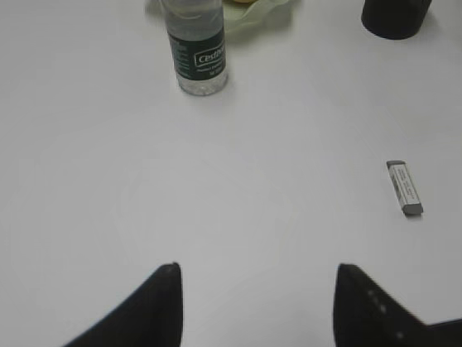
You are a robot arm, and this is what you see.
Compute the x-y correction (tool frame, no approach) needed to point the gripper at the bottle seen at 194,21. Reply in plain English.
Slide 56 millimeters left and 81 millimeters up.
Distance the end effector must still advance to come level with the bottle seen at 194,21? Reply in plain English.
Approx. 318 millimeters.
